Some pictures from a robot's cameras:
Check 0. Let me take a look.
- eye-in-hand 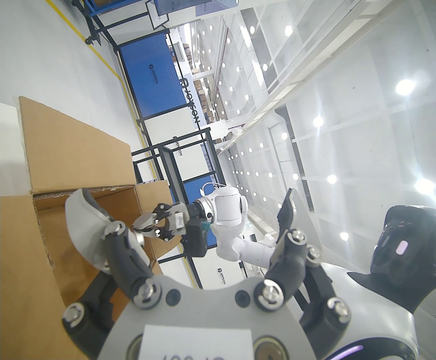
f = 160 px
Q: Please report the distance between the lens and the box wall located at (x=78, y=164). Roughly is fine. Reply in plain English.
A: Around 25 cm.
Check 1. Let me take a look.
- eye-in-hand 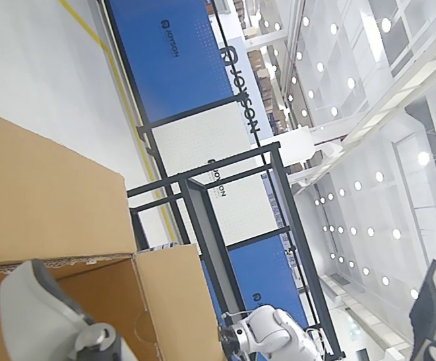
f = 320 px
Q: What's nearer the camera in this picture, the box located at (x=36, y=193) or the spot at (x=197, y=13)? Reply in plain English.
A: That's the box located at (x=36, y=193).
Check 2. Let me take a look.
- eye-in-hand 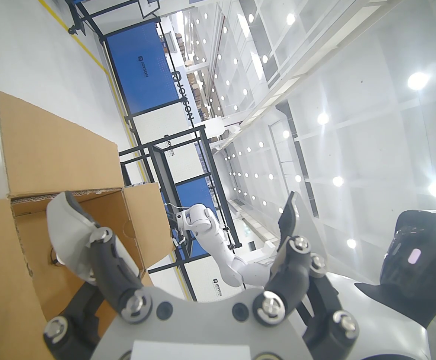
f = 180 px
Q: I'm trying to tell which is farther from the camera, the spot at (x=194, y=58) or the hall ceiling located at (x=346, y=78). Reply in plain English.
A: Probably the spot at (x=194, y=58).
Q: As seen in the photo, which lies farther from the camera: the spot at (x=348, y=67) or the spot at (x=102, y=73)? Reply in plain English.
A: The spot at (x=348, y=67).
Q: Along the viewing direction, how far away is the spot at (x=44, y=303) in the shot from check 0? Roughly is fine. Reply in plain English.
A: 15 cm from the camera.
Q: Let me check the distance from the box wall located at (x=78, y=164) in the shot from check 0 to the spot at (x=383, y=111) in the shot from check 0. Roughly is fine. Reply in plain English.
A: 507 cm
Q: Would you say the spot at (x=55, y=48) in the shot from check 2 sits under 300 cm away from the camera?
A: Yep.
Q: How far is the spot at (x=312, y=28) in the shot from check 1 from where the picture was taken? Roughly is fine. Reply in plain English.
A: Roughly 652 cm.
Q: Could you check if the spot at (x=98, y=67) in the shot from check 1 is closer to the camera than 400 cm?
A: Yep.
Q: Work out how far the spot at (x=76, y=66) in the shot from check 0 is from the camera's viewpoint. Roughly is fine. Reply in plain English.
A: It's about 165 cm away.
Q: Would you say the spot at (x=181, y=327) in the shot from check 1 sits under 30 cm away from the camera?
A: Nope.
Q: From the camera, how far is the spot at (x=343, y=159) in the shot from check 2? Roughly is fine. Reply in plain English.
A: About 476 cm from the camera.
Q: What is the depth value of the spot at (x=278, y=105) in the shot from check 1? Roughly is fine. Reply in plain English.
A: Looks like 680 cm.
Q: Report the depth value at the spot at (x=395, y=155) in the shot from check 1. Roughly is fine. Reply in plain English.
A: The spot at (x=395, y=155) in the shot from check 1 sits about 590 cm away.
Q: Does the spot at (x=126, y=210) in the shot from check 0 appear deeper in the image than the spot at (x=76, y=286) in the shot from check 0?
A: Yep.
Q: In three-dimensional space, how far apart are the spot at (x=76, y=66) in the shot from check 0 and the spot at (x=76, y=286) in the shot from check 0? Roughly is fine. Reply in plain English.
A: 229 cm or so.
